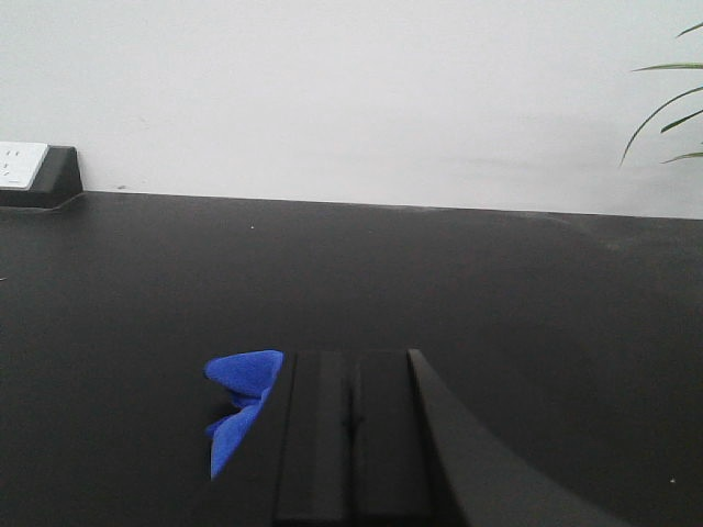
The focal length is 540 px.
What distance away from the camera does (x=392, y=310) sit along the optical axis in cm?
53.1

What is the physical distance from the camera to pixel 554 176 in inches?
32.80

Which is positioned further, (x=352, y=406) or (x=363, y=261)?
(x=363, y=261)

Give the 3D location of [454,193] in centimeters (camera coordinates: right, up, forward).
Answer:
(16.0, 8.0, 84.5)

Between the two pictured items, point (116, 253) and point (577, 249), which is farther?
point (577, 249)

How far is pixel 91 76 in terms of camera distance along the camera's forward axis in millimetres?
767

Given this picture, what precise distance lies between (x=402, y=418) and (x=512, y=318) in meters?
0.459

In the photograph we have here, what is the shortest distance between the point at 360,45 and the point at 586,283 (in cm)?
42.6

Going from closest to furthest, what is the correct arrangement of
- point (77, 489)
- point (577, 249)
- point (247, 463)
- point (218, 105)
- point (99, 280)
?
point (247, 463), point (77, 489), point (99, 280), point (577, 249), point (218, 105)

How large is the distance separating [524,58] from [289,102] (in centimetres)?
33.3

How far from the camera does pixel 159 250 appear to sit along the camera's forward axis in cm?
63.8

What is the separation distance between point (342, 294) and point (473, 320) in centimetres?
13.4

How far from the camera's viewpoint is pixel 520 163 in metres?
0.824

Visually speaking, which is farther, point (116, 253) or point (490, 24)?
point (490, 24)

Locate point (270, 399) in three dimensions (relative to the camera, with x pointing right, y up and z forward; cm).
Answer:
(-1.5, -2.8, 9.9)

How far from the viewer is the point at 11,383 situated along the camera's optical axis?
400 mm

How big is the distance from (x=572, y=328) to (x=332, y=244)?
296 mm

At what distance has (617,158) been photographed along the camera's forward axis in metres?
0.820

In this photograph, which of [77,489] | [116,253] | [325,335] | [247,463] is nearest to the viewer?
[247,463]

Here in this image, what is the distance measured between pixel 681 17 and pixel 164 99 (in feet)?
2.353

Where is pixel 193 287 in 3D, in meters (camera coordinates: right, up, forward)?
(-0.160, -0.043, 0.556)

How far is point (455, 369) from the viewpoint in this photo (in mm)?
445

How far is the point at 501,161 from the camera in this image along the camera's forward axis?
0.824 metres
